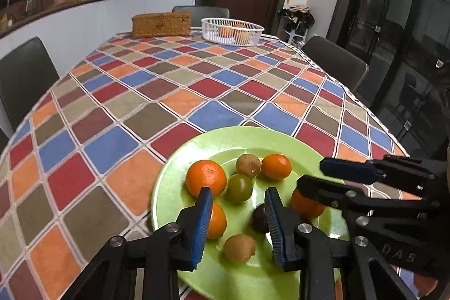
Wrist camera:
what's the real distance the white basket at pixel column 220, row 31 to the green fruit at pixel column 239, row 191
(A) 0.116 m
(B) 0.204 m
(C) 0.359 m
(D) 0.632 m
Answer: (D) 0.632 m
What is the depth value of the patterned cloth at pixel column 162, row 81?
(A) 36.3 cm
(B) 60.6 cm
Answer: (A) 36.3 cm
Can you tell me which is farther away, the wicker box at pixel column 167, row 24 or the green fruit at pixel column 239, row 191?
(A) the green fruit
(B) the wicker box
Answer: (B) the wicker box
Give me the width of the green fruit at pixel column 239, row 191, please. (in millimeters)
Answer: 24 mm
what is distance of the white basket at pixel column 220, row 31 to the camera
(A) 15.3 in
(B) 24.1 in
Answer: (B) 24.1 in
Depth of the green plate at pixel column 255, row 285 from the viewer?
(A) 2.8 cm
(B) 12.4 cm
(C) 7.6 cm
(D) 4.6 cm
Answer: (B) 12.4 cm
